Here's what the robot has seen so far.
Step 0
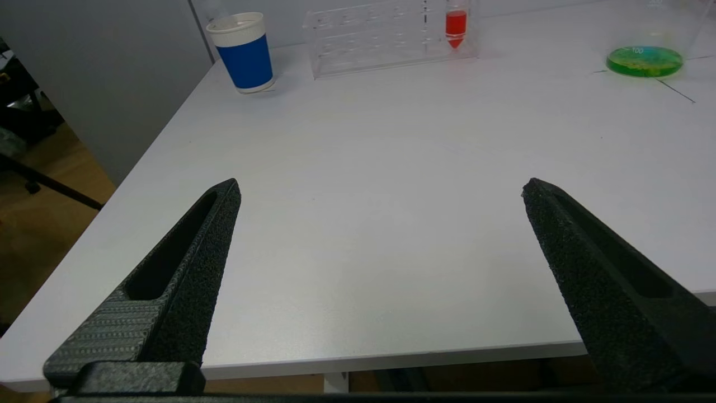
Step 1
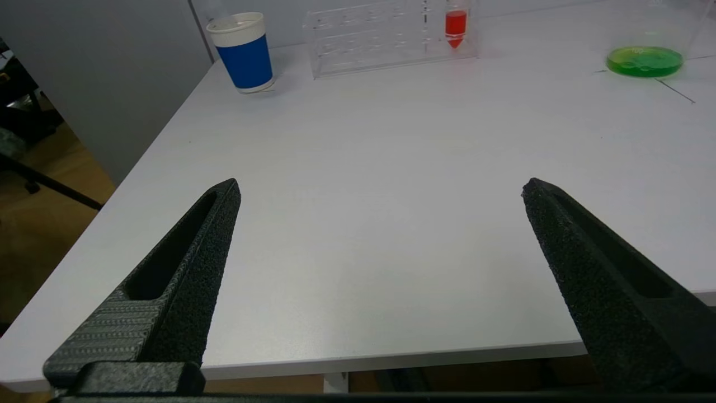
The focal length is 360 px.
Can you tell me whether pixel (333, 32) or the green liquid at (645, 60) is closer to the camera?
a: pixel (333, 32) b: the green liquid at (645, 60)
b: the green liquid at (645, 60)
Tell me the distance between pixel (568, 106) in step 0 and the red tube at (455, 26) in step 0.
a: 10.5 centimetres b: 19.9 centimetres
b: 19.9 centimetres
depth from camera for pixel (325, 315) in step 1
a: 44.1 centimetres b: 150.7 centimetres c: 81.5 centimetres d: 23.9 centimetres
d: 23.9 centimetres
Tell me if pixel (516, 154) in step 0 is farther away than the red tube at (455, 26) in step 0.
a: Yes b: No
b: No
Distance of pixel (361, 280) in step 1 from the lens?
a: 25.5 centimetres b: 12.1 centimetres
a: 25.5 centimetres
